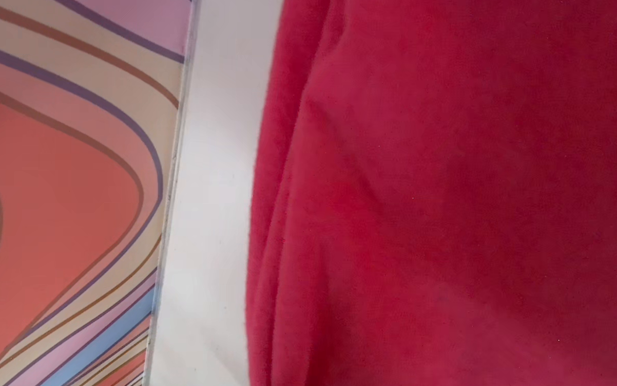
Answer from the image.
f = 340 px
So how far away from us is pixel (96, 253) in this picture? [m] Number only.
=> 0.172
Give the 3D distance separating pixel (74, 62) and pixel (178, 3). [m] Number only.
=> 0.045
Estimate the distance between the camera and pixel (258, 32). [m] Number only.
=> 0.117
Estimate the distance between the camera and pixel (30, 255). [m] Number only.
=> 0.147
What's the camera's distance to pixel (178, 3)? [m] Number only.
=> 0.135
Now find how far pixel (452, 33) is from pixel (96, 253). [m] Number only.
=> 0.182
